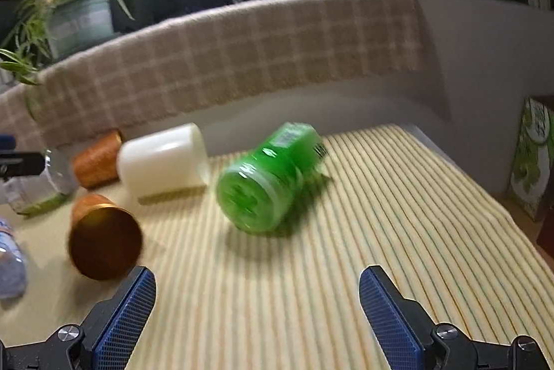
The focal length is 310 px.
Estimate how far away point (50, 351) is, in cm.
6.0
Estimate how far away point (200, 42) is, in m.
0.370
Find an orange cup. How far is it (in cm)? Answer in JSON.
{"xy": [106, 239], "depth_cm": 26.5}
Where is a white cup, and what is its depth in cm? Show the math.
Pixel: (170, 159)
Edges: (154, 133), (169, 191)
Size in pixels = √((169 - 154)² + (191 - 133)²) = 60 px
True size ≈ 6.8 cm
Distance from the camera = focal length × true size / size in pixels = 310 × 6.8 / 60 = 35.1 cm
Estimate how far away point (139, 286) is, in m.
0.099
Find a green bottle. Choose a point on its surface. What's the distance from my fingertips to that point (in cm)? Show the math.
Where the fingertips would meet: at (260, 271), depth ≈ 12.9 cm
Green bottle: at (259, 187), depth ≈ 24.2 cm
Ahead = object depth - fingertip depth = 24.2 - 12.9 = 11.3 cm
Right of the fingertips ≈ 0.0 cm
Down from the fingertips ≈ -3.6 cm
Distance = √(ahead² + right² + down²) = √(11.3² + 0.0² + (-3.6)²) = 11.9 cm
